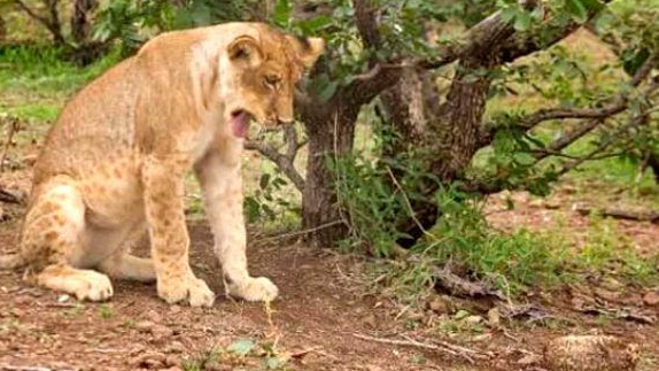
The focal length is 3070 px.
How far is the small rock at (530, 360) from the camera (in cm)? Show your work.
Endpoints: (517, 360), (542, 358)
Real size ≈ 9.8 cm
Apparent size = √((542 - 517)² + (360 - 358)²) = 25 px
Distance = focal length × real size / apparent size = 3070 × 9.8 / 25 = 1203.4 cm
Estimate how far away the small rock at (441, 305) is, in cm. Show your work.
Endpoints: (427, 304), (451, 304)
Real size ≈ 10.2 cm
Apparent size = 451 - 427 = 24 px
Distance = focal length × real size / apparent size = 3070 × 10.2 / 24 = 1304.7 cm
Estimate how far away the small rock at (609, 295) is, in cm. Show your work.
Endpoints: (594, 292), (620, 297)
Real size ≈ 12.8 cm
Apparent size = √((620 - 594)² + (297 - 292)²) = 26 px
Distance = focal length × real size / apparent size = 3070 × 12.8 / 26 = 1511.4 cm
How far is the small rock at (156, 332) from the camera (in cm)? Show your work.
Endpoints: (135, 324), (171, 336)
Real size ≈ 13.6 cm
Apparent size = √((171 - 135)² + (336 - 324)²) = 38 px
Distance = focal length × real size / apparent size = 3070 × 13.6 / 38 = 1098.7 cm
